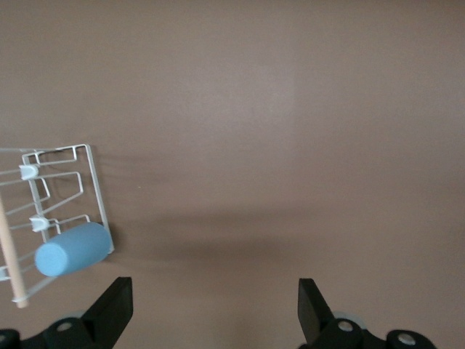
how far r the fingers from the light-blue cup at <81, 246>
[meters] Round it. About 0.39 meters straight-line.
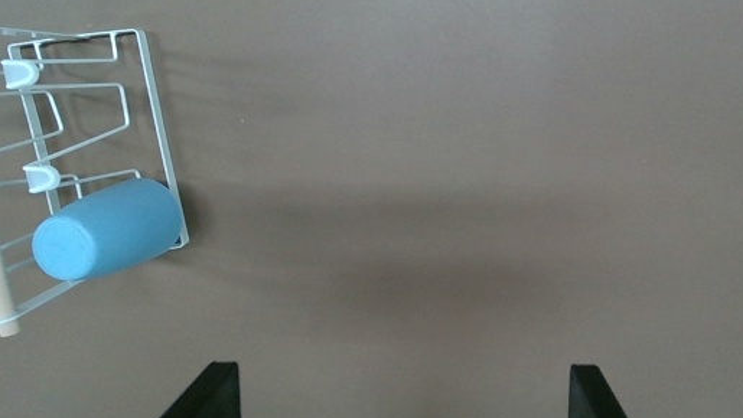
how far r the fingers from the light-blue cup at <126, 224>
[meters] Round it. About 0.40 meters straight-line.
